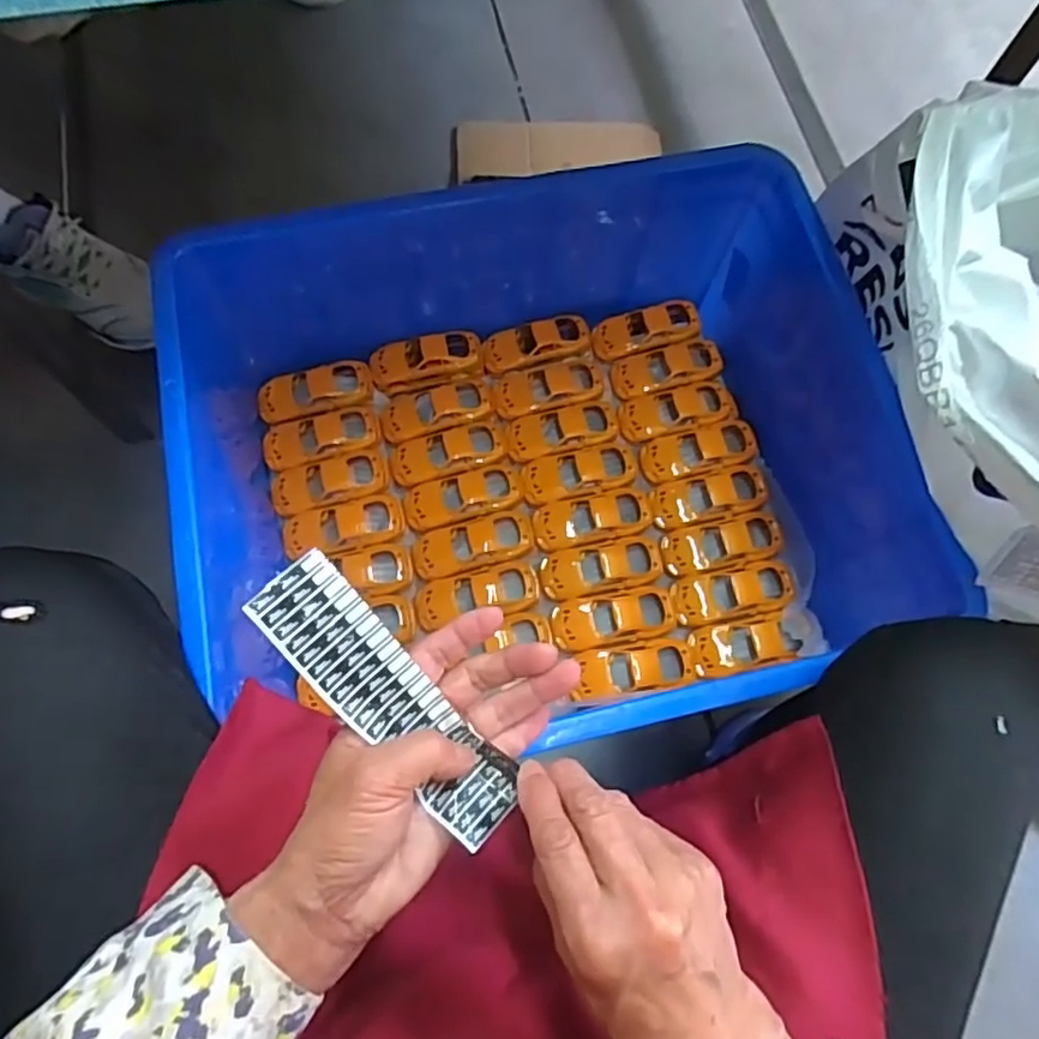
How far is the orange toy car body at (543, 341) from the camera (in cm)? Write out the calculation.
Opposite edges: (483, 357), (588, 328)
Physical size ≈ 13.0 cm
Apparent size = √((588 - 483)² + (357 - 328)²) = 109 px
Focal length ≈ 700 px
Depth = focal length × physical size / apparent size = 700 × 13.0 / 109 = 83.5 cm
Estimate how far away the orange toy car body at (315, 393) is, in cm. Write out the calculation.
Opposite edges: (257, 404), (371, 376)
Physical size ≈ 13.3 cm
Apparent size = √((371 - 257)² + (404 - 376)²) = 117 px
Depth = focal length × physical size / apparent size = 700 × 13.3 / 117 = 79.6 cm
